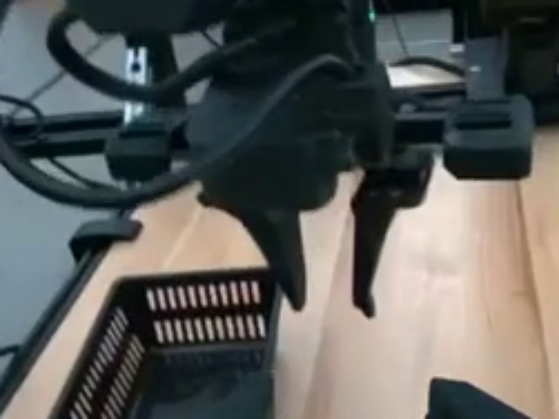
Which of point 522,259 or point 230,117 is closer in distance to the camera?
point 230,117

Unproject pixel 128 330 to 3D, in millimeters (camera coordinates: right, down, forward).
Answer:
(-96, 77, 455)

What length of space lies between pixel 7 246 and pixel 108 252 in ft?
6.485

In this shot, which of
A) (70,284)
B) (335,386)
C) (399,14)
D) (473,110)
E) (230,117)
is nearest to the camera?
(230,117)

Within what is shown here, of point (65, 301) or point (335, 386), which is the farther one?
point (65, 301)

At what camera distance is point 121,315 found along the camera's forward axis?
45.5cm

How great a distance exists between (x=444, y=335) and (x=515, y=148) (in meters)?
0.204

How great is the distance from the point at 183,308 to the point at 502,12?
15.67 inches

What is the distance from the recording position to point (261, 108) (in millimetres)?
240

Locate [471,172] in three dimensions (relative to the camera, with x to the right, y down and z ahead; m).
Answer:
(0.074, -0.014, 0.280)

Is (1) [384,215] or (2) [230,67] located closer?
(2) [230,67]

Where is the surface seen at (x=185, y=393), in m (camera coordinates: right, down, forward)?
(-0.057, 0.112, 0.434)

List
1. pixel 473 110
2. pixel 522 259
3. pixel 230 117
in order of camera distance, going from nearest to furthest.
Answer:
pixel 230 117 → pixel 473 110 → pixel 522 259

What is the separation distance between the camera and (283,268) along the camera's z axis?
1.115ft

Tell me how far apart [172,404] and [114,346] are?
0.050 metres

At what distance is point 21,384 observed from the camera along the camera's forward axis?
467 millimetres

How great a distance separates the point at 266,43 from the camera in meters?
0.269

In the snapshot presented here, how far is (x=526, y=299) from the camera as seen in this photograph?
1.522 ft

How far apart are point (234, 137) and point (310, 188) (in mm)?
32

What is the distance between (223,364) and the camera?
451 mm

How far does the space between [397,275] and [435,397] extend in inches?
16.34

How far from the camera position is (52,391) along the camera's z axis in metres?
0.457

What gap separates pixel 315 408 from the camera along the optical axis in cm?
40.8
